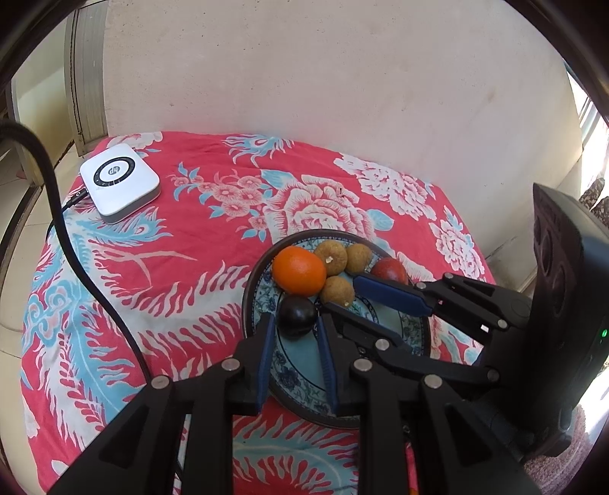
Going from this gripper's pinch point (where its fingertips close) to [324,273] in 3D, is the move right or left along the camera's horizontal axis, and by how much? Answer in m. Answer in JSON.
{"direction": "right", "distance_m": 0.019}

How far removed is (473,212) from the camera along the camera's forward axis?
48.8 cm

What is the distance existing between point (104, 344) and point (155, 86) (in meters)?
0.248

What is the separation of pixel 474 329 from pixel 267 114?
28.5 cm

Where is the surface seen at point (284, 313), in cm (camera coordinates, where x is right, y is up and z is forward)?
(-0.6, -2.9, 12.8)

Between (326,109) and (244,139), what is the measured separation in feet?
0.348

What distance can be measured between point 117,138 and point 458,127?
0.496 meters

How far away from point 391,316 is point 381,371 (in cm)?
11.1

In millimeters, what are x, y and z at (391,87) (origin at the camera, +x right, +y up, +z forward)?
(122, 219, 215)

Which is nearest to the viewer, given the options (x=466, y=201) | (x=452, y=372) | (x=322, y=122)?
(x=452, y=372)

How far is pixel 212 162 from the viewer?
0.688 ft

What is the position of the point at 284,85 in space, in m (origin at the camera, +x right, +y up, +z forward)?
(-0.012, 0.193, 0.205)

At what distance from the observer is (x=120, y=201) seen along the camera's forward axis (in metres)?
0.139

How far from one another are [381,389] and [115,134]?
1.112 ft

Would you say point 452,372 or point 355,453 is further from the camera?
point 355,453

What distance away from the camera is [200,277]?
0.147 meters

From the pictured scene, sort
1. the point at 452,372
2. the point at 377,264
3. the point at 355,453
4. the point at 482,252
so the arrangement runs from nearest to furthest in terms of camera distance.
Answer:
the point at 452,372
the point at 355,453
the point at 377,264
the point at 482,252

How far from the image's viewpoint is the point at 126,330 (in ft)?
0.365

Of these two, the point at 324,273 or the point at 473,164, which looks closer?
the point at 324,273

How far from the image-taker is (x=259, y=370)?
0.078 meters

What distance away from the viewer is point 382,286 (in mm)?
145

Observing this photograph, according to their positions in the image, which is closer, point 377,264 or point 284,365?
point 284,365

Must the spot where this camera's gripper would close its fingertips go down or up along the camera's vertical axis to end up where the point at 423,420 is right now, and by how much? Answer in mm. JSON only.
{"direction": "down", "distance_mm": 18}

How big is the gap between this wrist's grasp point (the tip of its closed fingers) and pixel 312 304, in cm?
1.4

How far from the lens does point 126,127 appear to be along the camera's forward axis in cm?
18.8

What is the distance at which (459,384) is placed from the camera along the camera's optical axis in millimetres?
75

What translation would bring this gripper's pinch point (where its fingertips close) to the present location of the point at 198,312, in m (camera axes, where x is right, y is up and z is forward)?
(-0.059, 0.003, 0.003)
